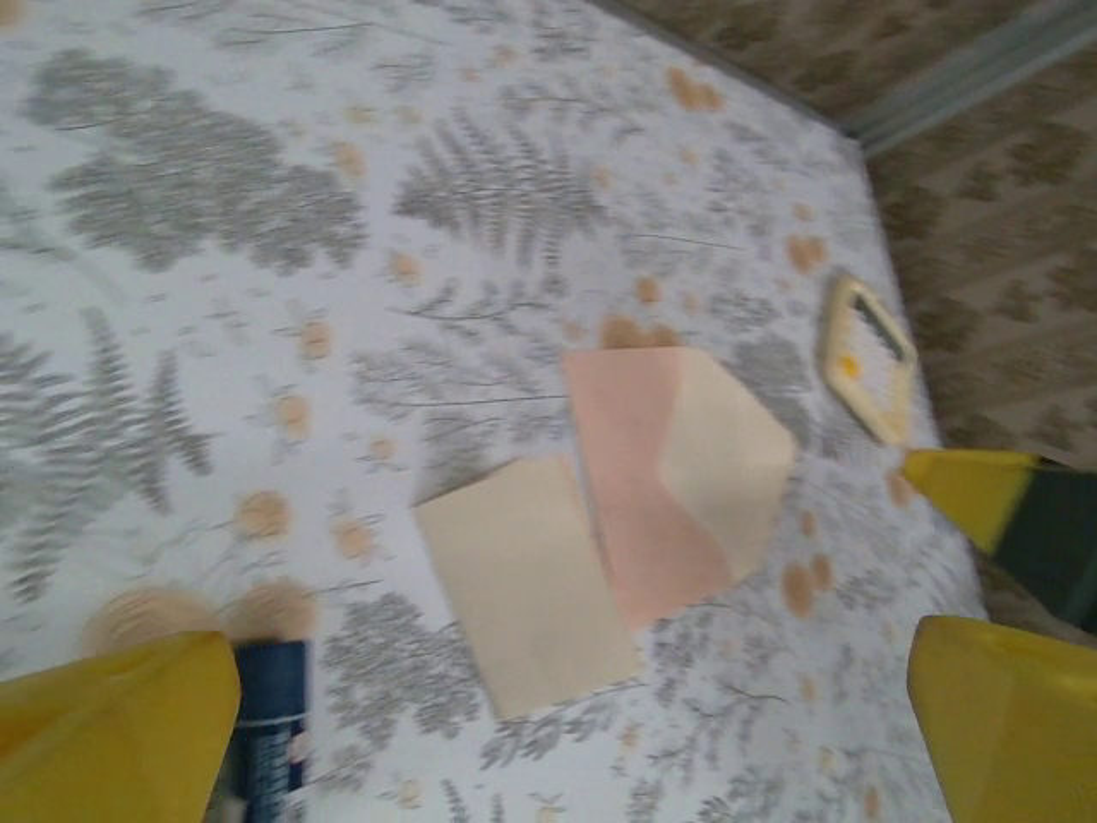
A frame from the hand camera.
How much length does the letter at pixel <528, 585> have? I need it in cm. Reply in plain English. That's around 10.9 cm.
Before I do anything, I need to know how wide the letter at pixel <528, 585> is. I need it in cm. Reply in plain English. About 7.3 cm.
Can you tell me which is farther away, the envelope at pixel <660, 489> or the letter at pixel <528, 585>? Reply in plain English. The envelope, it's more distant.
